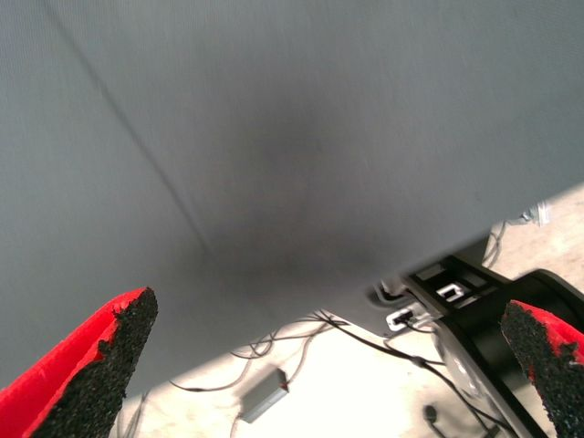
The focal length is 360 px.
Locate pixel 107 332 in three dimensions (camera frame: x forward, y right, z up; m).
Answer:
(0.074, -0.040, -0.023)

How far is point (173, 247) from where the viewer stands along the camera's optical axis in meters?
0.164

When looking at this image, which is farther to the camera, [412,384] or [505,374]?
[412,384]

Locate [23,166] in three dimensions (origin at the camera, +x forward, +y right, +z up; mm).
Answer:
(141, -110, 22)

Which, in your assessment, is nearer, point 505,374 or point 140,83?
point 140,83

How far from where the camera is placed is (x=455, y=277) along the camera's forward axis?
2.204 ft

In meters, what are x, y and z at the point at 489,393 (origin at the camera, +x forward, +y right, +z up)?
(0.383, 0.209, -0.187)

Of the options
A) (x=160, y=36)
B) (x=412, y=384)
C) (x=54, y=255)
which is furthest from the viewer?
(x=412, y=384)

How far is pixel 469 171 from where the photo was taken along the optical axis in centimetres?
17.7

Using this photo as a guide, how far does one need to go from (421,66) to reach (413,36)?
0.042ft

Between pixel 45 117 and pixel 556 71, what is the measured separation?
8.81 inches

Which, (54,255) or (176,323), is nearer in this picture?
(54,255)

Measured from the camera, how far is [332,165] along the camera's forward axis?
0.163 meters

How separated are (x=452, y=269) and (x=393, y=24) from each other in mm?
631

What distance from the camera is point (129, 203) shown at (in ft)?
0.503

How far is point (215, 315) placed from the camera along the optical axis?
0.182 metres

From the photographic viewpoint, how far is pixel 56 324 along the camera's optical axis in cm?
16.9

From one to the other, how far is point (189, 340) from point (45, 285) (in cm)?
7.2

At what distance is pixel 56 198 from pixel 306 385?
128.2 cm

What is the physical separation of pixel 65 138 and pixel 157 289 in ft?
0.253

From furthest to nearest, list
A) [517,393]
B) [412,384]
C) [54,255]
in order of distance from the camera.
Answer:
[412,384], [517,393], [54,255]

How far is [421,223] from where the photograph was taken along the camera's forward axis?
0.183 m

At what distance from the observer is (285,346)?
1.207 meters
